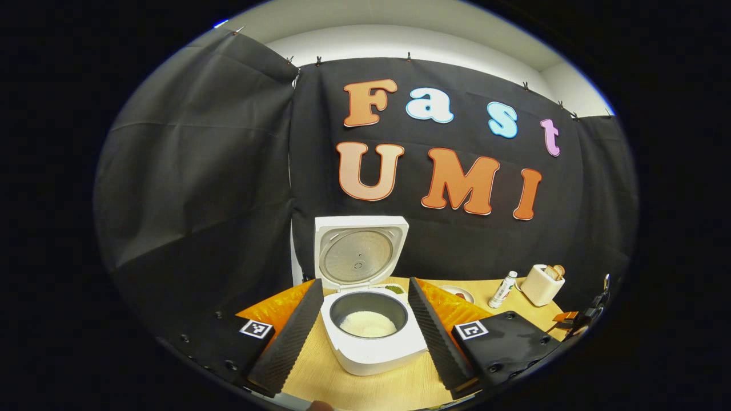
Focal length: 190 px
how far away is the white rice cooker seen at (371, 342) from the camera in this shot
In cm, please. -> 29.8
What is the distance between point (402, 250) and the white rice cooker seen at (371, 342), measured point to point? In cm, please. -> 59.0
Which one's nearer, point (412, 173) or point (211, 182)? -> point (211, 182)
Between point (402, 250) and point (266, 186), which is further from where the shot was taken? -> point (402, 250)
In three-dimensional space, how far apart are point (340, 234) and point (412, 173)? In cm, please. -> 53.2
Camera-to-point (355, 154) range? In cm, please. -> 80.6
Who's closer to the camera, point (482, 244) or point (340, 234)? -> point (340, 234)
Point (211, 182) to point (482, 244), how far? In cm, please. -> 117.2
